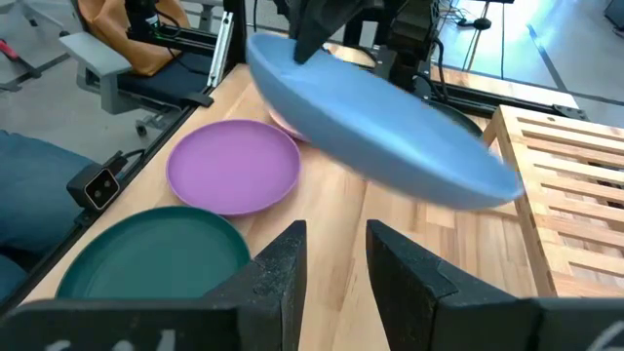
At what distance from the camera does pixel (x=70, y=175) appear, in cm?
57.7
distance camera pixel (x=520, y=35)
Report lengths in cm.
300.1
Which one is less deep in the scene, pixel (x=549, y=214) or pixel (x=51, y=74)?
pixel (x=549, y=214)
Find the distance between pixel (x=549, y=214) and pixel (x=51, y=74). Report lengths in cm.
272.5
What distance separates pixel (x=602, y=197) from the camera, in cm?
27.9
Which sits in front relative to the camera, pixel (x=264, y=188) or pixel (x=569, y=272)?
pixel (x=569, y=272)
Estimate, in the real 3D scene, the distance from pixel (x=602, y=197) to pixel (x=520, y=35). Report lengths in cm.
352.7
